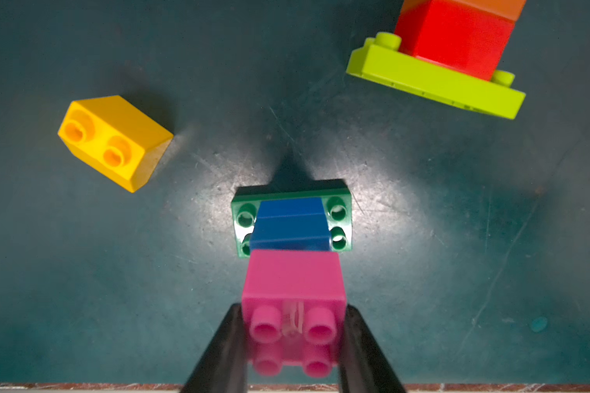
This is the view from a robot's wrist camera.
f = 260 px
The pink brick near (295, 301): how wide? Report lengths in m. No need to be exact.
Approximately 0.03 m.
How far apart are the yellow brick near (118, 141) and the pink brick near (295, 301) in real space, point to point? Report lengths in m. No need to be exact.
Approximately 0.09 m.
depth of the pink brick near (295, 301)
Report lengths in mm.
Approximately 78 mm.
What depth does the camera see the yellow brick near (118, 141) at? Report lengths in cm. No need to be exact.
Approximately 11 cm.
